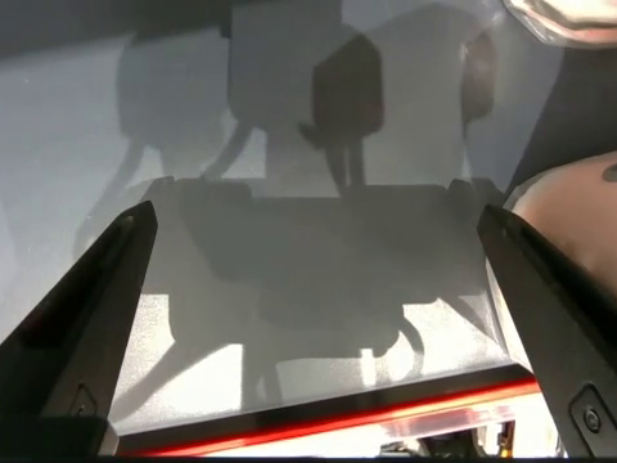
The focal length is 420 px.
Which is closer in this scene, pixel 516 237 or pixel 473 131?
pixel 516 237

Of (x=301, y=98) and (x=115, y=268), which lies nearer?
(x=115, y=268)

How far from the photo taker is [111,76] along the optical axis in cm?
13.7

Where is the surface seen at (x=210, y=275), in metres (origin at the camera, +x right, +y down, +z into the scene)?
(-0.034, 0.015, 0.144)

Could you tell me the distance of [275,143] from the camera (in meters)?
0.142

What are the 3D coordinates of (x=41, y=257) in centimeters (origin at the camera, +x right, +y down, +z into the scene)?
(-9.1, 0.9, 13.9)

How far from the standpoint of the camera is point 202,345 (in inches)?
5.71

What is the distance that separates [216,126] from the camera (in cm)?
14.0

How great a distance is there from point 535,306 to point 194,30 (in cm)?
12.9

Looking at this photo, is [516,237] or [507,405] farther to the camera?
[507,405]

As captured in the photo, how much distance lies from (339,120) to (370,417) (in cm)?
10.5

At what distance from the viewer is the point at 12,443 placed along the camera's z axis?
0.059 m

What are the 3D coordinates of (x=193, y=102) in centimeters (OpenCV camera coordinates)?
(-3.8, -4.3, 13.9)

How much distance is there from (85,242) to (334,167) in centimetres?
8.9

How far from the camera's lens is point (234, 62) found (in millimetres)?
139

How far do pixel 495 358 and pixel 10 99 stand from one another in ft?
0.624

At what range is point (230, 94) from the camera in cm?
14.0

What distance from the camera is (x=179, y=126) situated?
0.139 m

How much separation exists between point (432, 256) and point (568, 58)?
3.19 inches

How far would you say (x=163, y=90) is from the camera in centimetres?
13.8

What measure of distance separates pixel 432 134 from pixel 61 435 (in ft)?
0.437
